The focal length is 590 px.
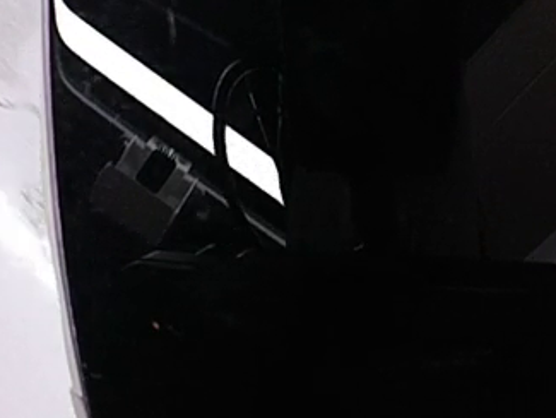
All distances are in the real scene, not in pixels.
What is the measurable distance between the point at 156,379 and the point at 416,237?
1.44 inches

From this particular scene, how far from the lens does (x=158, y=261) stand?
0.07 meters

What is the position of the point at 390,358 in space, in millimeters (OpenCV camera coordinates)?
(13, 17, 66)

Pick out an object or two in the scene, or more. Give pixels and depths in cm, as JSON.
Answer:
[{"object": "phone", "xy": [375, 167], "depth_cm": 6.0}]

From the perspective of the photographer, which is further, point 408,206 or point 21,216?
point 21,216

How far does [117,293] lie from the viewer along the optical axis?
0.225 feet

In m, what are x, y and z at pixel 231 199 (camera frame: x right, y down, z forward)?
(-0.005, -0.001, 0.063)

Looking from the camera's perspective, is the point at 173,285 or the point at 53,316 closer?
the point at 173,285

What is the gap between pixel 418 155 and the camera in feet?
0.19

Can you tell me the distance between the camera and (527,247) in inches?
2.37

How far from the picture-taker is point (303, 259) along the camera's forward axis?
0.06 meters

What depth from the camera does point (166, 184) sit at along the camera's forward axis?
6.4 centimetres

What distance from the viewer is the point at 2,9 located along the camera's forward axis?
14.5 cm

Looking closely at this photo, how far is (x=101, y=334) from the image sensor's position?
71 mm

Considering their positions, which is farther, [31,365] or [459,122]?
[31,365]

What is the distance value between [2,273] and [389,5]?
133 millimetres
